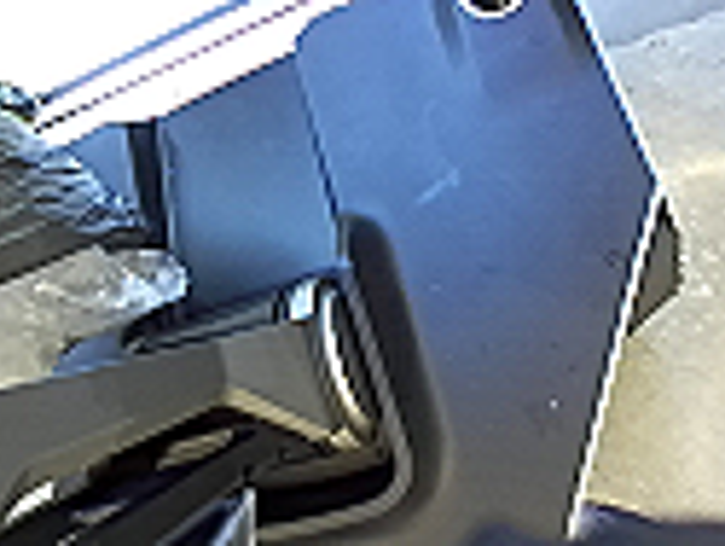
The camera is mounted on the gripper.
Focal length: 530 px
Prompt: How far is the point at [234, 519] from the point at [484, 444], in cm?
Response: It comes to 31.1 cm.

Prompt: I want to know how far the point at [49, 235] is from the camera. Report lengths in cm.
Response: Maybe 31.0 cm.

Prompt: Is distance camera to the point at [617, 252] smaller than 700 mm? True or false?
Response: True

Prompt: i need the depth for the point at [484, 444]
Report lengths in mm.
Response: It's about 386 mm away.

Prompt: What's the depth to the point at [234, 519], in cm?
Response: I'd say 10.7 cm.

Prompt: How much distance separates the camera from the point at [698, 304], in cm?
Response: It's roughly 61.6 cm from the lens.

